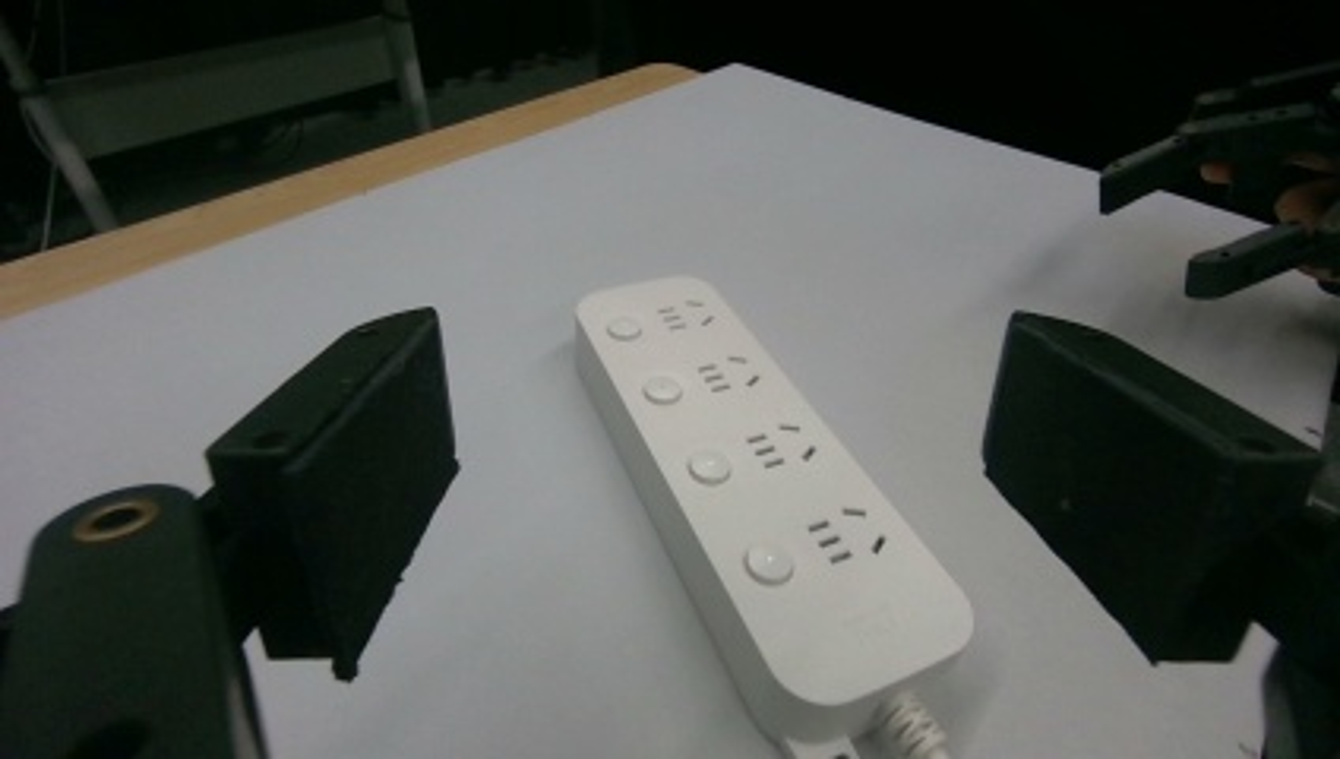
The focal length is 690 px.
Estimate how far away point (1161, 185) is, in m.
0.334
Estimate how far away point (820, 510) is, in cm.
22.8
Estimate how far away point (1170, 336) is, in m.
0.361
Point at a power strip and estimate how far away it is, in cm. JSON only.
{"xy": [835, 611], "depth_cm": 20.0}
